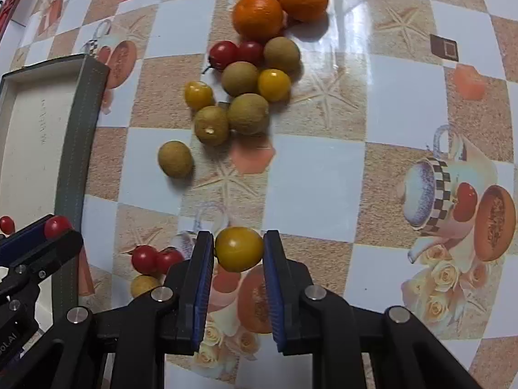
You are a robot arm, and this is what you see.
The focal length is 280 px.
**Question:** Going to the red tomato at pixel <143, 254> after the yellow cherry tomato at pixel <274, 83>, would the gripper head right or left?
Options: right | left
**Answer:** left

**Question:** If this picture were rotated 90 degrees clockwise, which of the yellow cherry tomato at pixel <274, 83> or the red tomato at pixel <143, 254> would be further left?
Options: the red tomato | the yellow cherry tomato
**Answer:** the red tomato

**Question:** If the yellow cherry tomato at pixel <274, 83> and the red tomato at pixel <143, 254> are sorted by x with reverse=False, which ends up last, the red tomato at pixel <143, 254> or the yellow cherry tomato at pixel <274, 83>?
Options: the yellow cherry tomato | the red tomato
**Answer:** the yellow cherry tomato

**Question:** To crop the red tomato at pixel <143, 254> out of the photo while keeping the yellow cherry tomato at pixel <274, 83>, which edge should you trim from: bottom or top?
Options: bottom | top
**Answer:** bottom

